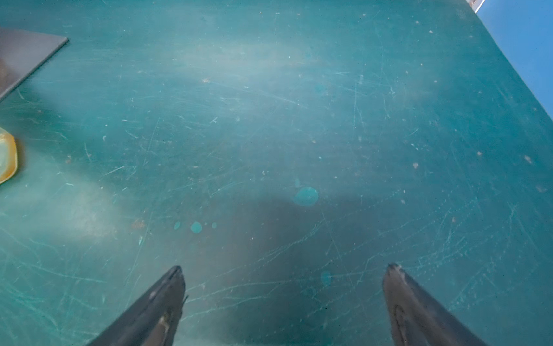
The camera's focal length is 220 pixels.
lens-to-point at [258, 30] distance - 283 mm.
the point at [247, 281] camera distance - 155 mm.
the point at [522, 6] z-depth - 252 mm.
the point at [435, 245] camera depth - 164 mm.
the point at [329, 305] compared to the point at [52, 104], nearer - The point at [329, 305].
